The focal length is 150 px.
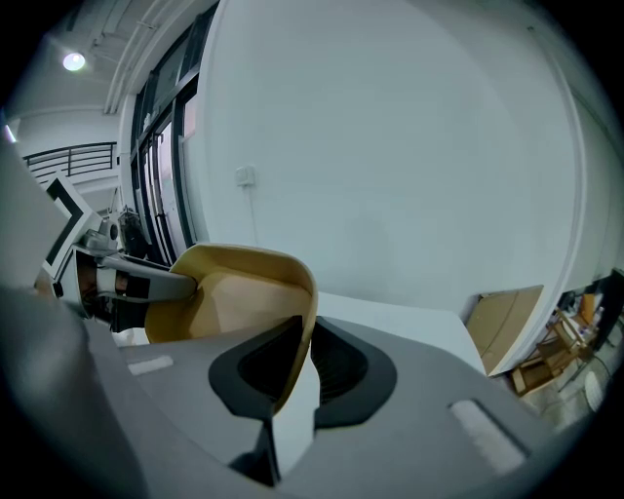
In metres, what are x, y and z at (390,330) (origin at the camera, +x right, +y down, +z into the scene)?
(0.218, 0.234, 0.344)

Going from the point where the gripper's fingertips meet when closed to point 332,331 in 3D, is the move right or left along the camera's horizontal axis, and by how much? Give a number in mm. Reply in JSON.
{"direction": "right", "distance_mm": 20}

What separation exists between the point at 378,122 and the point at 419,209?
32.4cm

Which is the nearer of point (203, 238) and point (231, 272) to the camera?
point (231, 272)

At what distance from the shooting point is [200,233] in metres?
1.38

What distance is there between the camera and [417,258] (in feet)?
1.58

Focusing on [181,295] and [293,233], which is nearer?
[181,295]

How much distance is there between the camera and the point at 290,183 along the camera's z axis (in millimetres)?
554

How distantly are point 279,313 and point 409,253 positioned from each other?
533 millimetres

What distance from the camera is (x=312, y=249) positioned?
614 millimetres

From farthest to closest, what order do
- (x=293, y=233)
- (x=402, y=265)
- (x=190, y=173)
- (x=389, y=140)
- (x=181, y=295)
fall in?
(x=190, y=173), (x=293, y=233), (x=402, y=265), (x=389, y=140), (x=181, y=295)

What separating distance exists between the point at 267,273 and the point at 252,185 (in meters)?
0.59

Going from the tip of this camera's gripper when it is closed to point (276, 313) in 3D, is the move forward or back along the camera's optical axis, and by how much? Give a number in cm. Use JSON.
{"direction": "forward", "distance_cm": 2.5}

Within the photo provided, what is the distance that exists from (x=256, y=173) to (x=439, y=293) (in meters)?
0.93

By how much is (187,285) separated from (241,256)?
0.08 metres

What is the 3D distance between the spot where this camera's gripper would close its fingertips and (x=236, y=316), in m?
0.08

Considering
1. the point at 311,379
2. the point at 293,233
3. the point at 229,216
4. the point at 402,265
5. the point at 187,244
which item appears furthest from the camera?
the point at 187,244

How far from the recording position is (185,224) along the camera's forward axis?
1.33m

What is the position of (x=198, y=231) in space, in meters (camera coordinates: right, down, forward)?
(-1.237, -0.159, 1.387)

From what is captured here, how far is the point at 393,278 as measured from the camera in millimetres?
536

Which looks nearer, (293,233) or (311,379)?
(311,379)

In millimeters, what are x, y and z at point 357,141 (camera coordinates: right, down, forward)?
(156, -352, 425)

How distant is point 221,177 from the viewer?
648mm

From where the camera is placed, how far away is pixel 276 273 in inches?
5.59

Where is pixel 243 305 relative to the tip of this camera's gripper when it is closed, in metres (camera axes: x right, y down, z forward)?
(-0.065, 0.010, 0.035)

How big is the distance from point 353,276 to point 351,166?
0.42 m

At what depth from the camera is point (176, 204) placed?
1241 mm
